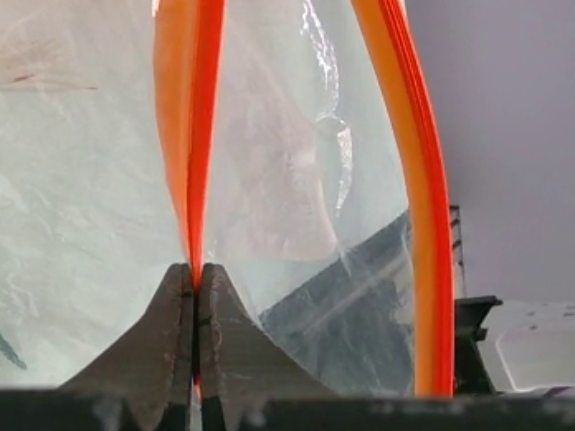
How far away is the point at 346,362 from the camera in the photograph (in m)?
0.61

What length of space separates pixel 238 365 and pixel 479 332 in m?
0.48

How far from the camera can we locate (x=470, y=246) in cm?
89.1

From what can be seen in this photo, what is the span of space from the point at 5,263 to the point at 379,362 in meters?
0.38

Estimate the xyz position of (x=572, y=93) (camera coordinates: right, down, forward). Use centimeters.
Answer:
(31.6, -13.8, 76.3)

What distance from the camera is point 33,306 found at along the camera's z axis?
1.181 feet

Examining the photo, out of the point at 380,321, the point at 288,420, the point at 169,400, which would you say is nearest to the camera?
the point at 288,420

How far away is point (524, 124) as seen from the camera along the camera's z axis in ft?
2.62

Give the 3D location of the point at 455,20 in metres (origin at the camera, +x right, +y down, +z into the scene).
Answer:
(0.198, -0.234, 0.798)

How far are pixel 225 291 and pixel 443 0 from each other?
0.75 meters

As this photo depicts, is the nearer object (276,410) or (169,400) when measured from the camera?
(276,410)

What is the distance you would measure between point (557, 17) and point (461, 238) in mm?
297

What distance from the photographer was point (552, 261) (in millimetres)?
841

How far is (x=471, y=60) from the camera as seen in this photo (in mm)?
805

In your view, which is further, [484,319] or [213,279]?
[484,319]

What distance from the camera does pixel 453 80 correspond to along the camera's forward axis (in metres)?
0.82

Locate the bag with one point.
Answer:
[33,180]

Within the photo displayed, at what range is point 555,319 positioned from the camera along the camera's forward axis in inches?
20.11
